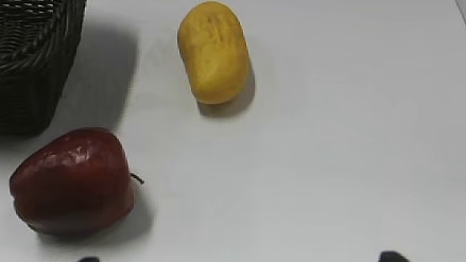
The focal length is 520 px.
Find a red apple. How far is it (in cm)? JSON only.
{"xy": [73, 182], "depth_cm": 33.4}
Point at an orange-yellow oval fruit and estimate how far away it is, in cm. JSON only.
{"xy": [213, 51], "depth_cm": 44.1}
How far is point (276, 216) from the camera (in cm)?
39.9
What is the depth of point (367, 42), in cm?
52.9
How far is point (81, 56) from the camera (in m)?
0.50
